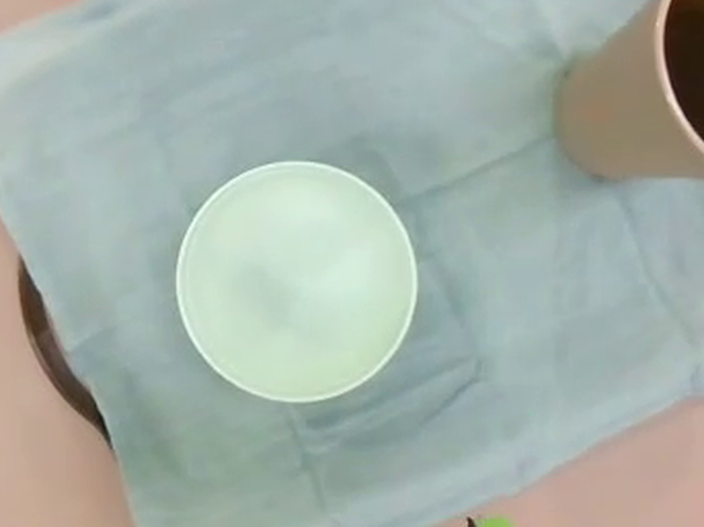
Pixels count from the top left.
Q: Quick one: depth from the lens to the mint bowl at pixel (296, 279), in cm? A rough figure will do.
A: 39cm
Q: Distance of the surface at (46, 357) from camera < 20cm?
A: no
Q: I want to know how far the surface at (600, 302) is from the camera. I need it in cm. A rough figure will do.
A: 40cm
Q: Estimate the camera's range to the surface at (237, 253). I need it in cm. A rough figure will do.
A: 39cm
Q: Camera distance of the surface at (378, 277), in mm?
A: 365mm
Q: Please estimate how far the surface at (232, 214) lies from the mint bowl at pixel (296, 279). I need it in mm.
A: 49mm
